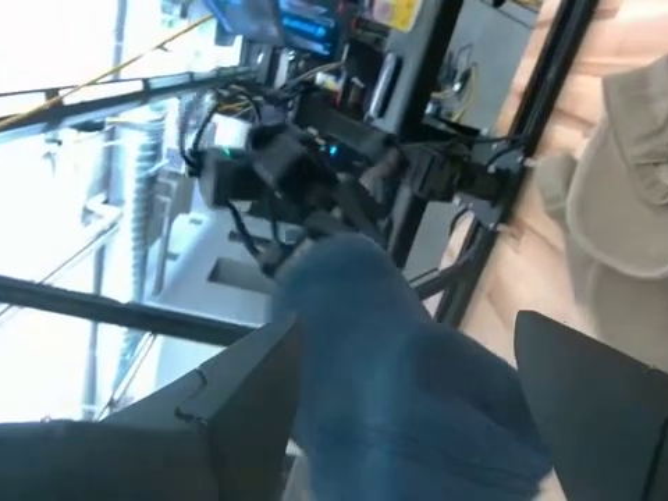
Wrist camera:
how far sideways is the hat seen at x=663, y=174 from the tool tip
Answer: Roughly 23.5 cm to the right.
what's the forward distance to the hat seen at x=663, y=174 from the fingertips along the gripper's axis
Answer: Approx. 28.1 cm.
